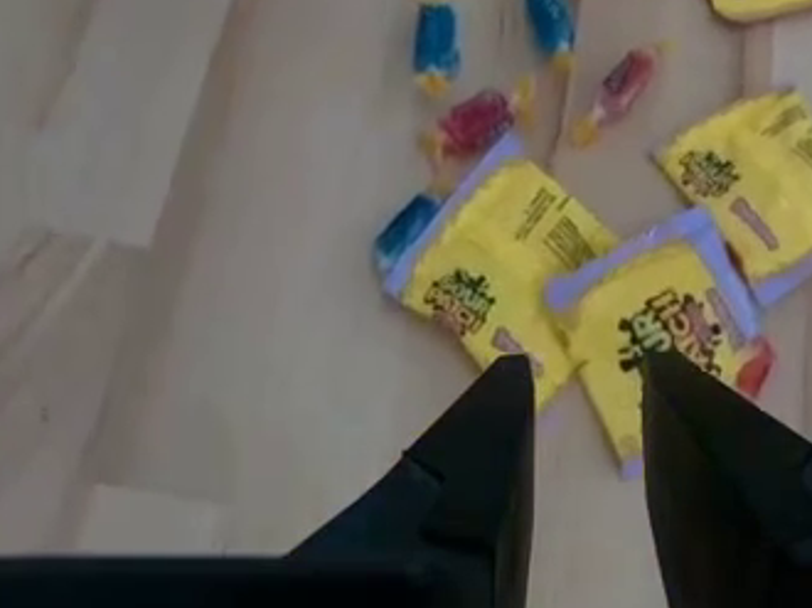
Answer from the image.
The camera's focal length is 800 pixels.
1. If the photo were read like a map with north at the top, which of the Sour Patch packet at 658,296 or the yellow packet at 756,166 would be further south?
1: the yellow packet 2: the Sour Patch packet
2
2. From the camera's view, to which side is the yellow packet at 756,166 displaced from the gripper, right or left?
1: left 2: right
2
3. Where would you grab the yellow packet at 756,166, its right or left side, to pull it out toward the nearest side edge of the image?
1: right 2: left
1
